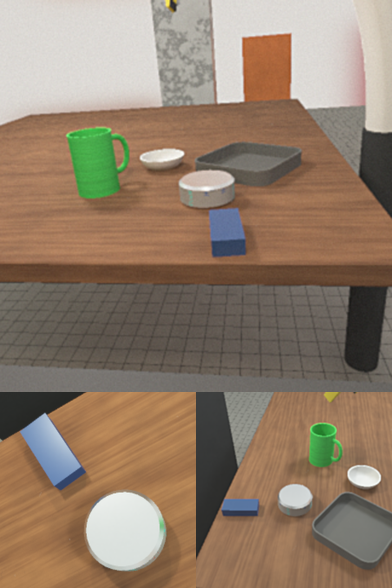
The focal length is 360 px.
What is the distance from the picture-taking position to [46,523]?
43.4 centimetres

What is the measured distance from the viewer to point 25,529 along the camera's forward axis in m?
0.44

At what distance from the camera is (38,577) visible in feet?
1.38

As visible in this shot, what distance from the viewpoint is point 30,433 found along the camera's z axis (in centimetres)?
44.5

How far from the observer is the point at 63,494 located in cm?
43.7
